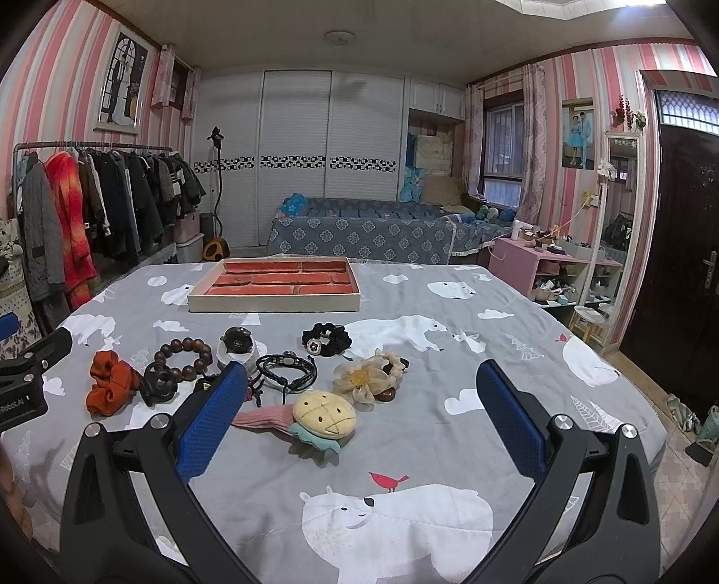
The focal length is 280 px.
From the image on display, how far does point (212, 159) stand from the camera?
125.60 inches

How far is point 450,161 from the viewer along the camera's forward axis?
378.9 centimetres

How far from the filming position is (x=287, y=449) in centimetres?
22.6

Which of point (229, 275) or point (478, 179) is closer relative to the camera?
point (229, 275)

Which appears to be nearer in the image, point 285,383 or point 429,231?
point 285,383

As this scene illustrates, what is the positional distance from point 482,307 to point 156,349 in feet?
2.006

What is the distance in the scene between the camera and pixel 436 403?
294 mm

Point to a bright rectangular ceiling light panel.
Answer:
[584,4]

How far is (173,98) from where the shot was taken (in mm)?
2386

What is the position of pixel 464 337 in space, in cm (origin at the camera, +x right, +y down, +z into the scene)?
(17.4, 8.4, 43.0)

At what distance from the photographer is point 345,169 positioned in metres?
3.588

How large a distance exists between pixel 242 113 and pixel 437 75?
111.21 inches

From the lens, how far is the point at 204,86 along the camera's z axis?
2.711 m

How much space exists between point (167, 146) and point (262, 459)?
148.28 inches

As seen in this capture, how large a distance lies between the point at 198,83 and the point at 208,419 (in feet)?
14.359

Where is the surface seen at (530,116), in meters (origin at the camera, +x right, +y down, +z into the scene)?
(1.737, -1.722, 2.032)

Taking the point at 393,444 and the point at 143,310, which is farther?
the point at 143,310

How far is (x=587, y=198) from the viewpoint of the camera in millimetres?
1725
